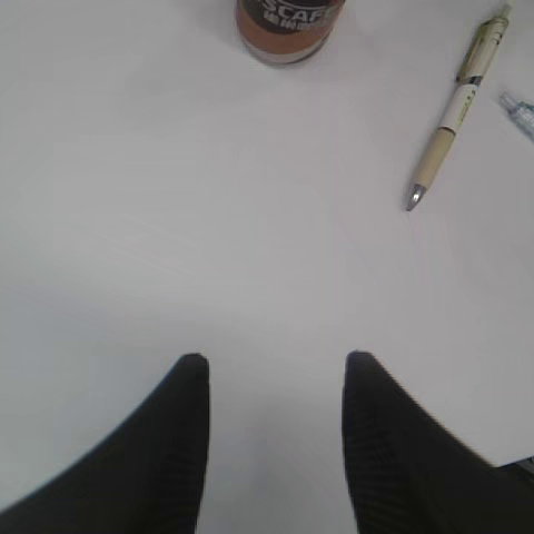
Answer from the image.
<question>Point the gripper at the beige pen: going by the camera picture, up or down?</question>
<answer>Up in the wrist-cam view.</answer>
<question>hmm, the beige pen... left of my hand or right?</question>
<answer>The answer is right.</answer>
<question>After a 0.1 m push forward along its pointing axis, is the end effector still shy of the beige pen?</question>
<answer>Yes.</answer>
